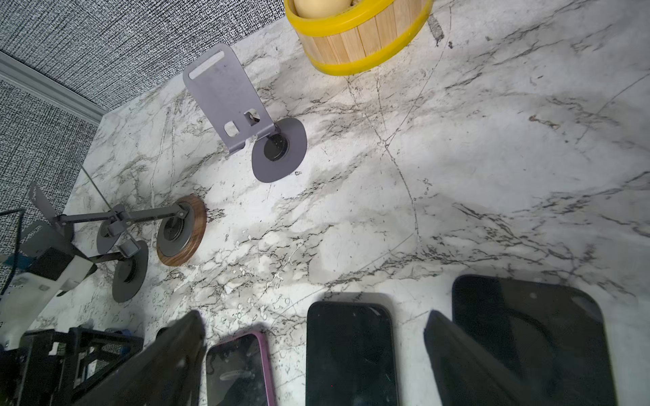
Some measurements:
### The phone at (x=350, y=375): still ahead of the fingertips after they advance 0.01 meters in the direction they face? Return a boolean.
true

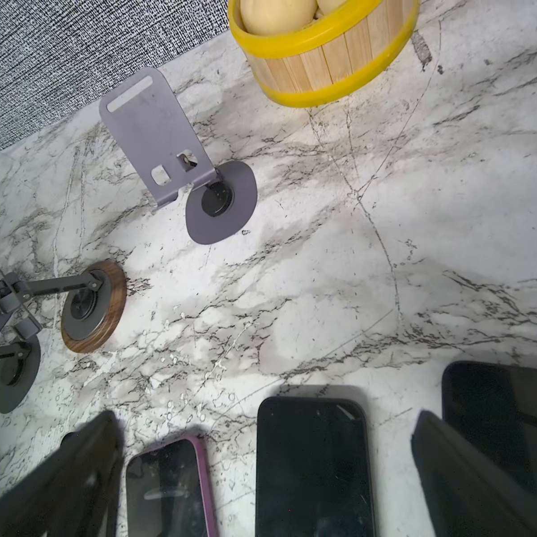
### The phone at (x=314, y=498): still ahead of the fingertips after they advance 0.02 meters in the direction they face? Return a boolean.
true

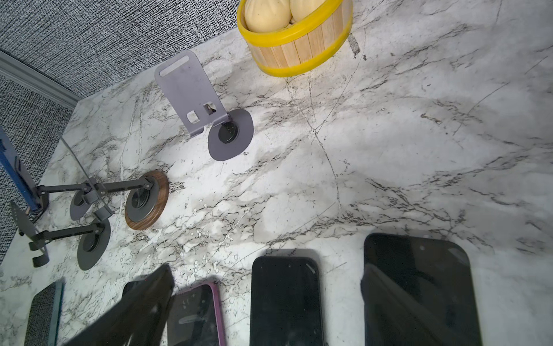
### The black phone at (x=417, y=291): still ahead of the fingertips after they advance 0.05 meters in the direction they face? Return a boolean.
false

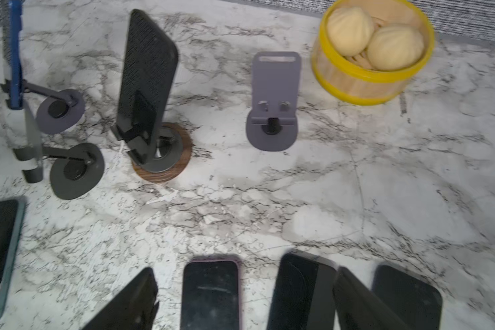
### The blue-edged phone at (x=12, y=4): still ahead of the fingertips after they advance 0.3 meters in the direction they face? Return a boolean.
false

